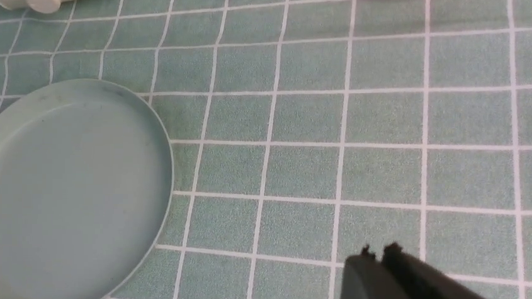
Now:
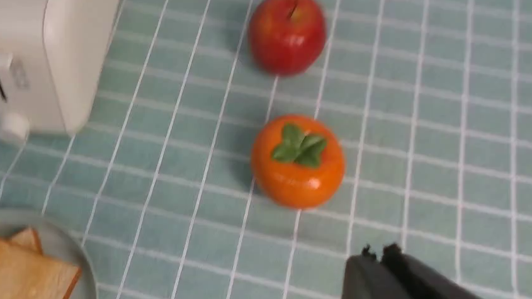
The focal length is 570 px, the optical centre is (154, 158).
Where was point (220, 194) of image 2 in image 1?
[313, 5]
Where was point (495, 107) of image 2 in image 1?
out of view
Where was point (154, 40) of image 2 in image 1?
out of view
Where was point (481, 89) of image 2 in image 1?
out of view
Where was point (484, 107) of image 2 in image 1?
out of view
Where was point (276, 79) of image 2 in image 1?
out of view
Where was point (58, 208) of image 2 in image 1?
[117, 70]
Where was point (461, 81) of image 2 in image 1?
out of view
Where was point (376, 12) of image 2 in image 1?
out of view
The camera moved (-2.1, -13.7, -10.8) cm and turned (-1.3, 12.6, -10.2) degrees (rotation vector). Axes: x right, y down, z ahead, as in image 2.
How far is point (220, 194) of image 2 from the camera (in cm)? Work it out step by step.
Match in image 1: (313, 5)
Lens distortion: small
With the camera's turn undone = (313, 5) rotated by (1.3, -12.6, 10.2) degrees = (209, 16)
Shift in y = 16 - 194 = -178 px
Pixels from centre = 16 - 158 = -142 px
Depth = (focal length × move down - pixels from centre × move ahead) / shift = (570 × (-13.7) - (-142) × (-10.8)) / (-178) = (-7809 - 1533.6) / (-178) = -9342.6 / (-178) = 52.5 cm
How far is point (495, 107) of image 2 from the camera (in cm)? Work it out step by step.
Match in image 1: out of view, so can't triangulate
Depth ≈ 52.7 cm
